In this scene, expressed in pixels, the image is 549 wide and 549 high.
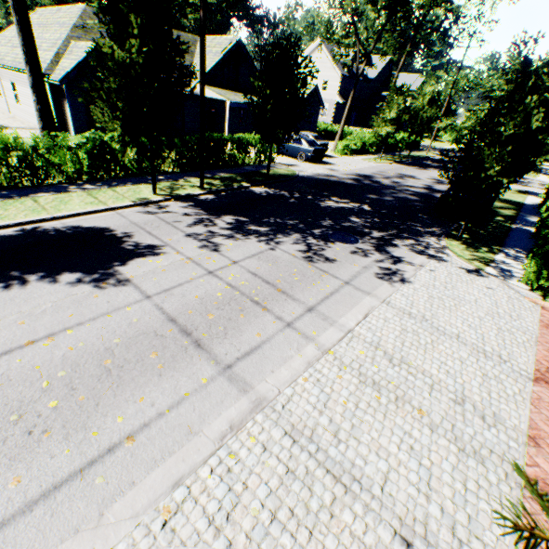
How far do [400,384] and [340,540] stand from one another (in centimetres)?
280

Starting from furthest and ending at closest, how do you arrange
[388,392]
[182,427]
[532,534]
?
[388,392] > [182,427] > [532,534]

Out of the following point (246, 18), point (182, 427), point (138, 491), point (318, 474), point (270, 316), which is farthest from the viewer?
point (246, 18)

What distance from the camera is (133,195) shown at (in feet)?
38.6

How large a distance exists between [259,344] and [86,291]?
4.06m

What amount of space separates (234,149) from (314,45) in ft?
139

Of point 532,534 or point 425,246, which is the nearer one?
point 532,534

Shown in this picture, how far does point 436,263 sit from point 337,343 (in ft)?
20.4

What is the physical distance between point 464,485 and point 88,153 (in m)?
15.1

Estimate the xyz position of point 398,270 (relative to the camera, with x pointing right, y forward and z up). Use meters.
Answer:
(3.91, 9.48, 0.11)

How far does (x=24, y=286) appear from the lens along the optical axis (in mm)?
6333

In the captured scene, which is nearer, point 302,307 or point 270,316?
point 270,316

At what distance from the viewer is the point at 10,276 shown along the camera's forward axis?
657 cm

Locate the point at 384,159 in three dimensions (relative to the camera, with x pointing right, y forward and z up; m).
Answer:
(10.77, 29.87, 11.31)

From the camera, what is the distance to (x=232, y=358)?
543 cm

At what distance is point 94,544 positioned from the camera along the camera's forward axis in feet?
9.83

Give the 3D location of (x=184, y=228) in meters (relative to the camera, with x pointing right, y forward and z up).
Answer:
(-3.05, 9.99, 1.53)

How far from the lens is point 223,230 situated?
1030 centimetres

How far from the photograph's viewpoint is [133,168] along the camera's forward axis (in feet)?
44.6

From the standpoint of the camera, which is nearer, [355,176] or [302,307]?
[302,307]

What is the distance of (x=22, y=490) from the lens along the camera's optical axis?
10.8 feet

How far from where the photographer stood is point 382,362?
5840mm

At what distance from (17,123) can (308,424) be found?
95.9 feet
